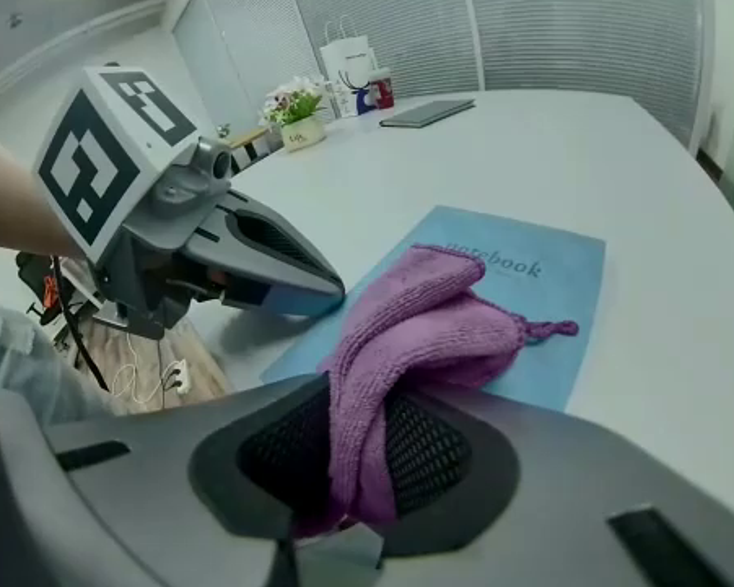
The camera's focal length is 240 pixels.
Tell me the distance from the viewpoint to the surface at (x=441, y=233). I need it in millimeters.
~197 millimeters.
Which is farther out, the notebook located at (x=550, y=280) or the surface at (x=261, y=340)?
The surface at (x=261, y=340).
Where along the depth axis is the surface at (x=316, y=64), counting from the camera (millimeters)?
~1296 millimeters.
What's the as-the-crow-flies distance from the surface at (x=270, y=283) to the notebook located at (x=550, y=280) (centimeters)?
~17.0 centimeters.
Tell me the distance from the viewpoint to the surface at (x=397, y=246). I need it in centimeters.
~20.6 centimeters.
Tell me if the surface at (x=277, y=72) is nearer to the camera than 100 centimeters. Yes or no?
No.
